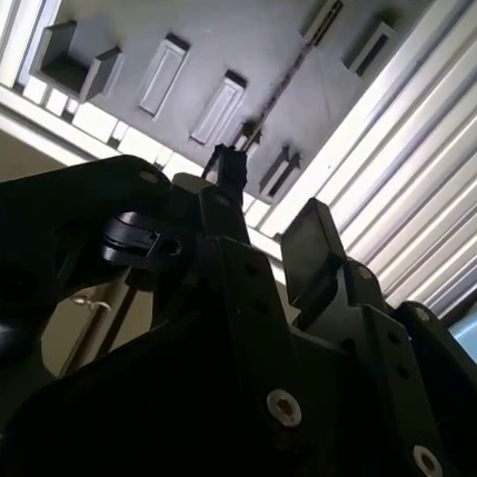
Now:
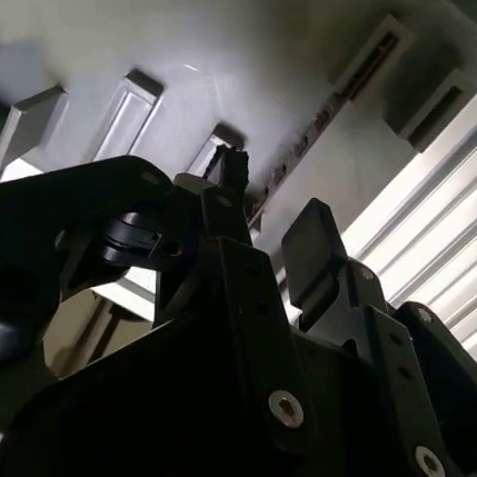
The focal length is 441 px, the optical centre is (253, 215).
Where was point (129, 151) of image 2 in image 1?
[164, 95]
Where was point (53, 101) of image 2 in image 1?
[115, 58]
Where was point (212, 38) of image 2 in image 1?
[222, 9]
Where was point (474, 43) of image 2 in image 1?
[399, 5]
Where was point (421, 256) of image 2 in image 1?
[379, 166]
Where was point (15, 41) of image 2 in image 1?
[88, 17]
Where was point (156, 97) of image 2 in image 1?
[185, 51]
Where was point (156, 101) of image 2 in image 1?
[185, 55]
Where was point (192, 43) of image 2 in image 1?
[209, 14]
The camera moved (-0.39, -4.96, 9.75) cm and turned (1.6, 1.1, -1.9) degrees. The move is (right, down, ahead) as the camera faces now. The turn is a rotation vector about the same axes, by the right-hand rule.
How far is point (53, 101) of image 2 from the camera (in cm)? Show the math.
Same point in image 1: (115, 58)
Lens distortion: small
Corrected for the turn = (115, 58) rotated by (-1.6, -1.1, 1.9) degrees = (112, 66)
Disparity in x = 112 - 53 = 59 px
Pixels from centre = 112 - 253 = -141 px
Depth = (focal length × move right - pixels from centre × move ahead) / disparity = (441 × (-0.39) - (-141) × 9.75) / 59 = (-171.99 - (-1374.75)) / 59 = 1202.76 / 59 = 20.4 cm
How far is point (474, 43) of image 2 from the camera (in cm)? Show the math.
Same point in image 1: (399, 5)
Lens distortion: small
Corrected for the turn = (399, 5) rotated by (-1.6, -1.1, 1.9) degrees = (394, 26)
Disparity in x = 394 - 474 = -80 px
Pixels from centre = 394 - 253 = 141 px
Depth = (focal length × move right - pixels from centre × move ahead) / disparity = (441 × (-0.39) - 141 × 9.75) / (-80) = (-171.99 - 1374.75) / (-80) = -1546.74 / (-80) = 19.3 cm
